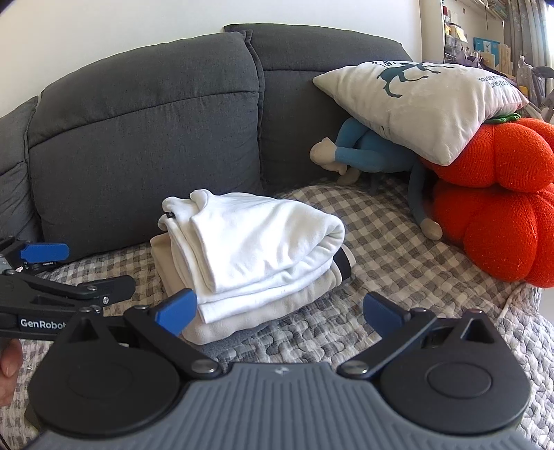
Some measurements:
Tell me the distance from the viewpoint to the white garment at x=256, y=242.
About 10.6 in from the camera.
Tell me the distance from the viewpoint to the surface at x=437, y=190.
About 17.8 in from the camera.
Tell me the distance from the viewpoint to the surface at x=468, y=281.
About 13.1 in from the camera.
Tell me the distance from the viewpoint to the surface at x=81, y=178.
About 15.3 in from the camera.
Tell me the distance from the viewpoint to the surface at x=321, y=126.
About 21.9 in from the camera.
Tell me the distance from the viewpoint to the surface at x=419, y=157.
About 19.7 in from the camera.
